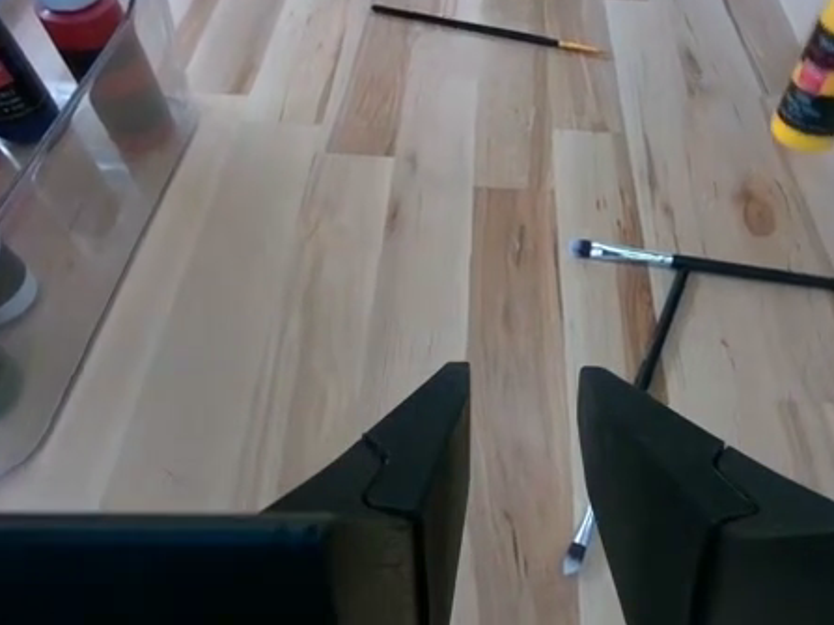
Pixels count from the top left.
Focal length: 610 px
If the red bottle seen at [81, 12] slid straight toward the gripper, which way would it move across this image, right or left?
Right.

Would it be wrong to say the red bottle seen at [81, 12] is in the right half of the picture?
Yes.

